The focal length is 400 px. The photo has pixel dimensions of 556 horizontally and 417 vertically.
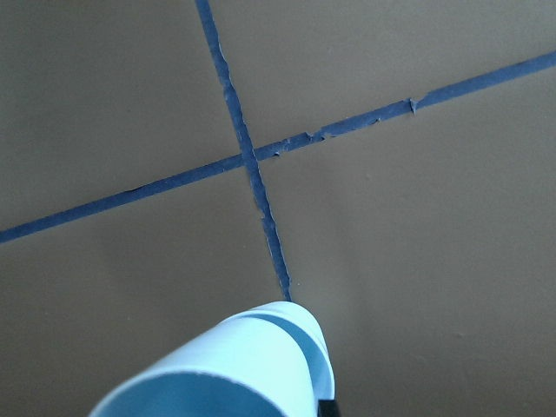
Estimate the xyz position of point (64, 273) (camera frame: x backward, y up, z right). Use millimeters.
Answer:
(-327, -54, -175)

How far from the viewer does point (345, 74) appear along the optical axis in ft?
0.985

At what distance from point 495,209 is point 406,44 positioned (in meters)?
0.135

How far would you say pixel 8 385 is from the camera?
331mm

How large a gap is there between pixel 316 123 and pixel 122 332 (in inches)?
8.77

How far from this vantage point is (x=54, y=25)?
0.337 meters

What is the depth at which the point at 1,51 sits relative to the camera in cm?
34.3

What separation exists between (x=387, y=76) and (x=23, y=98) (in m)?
0.300

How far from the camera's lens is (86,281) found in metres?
0.324

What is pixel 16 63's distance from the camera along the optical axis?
34.1 centimetres

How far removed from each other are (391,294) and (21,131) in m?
0.328

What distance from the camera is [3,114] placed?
0.341m

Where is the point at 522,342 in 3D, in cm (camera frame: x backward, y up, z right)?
(-27.6, -9.4, 16.8)

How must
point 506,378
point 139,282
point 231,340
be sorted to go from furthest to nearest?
1. point 139,282
2. point 506,378
3. point 231,340

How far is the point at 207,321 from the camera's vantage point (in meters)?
0.309

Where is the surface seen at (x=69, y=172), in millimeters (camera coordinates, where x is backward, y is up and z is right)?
(-330, 29, -173)

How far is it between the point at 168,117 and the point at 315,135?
0.118m

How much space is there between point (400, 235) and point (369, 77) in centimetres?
11.9

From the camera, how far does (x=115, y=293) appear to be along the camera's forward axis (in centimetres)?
32.0

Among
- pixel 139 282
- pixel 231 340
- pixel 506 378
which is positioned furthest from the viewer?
pixel 139 282

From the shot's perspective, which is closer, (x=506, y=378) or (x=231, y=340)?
(x=231, y=340)

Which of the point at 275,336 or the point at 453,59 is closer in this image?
the point at 275,336
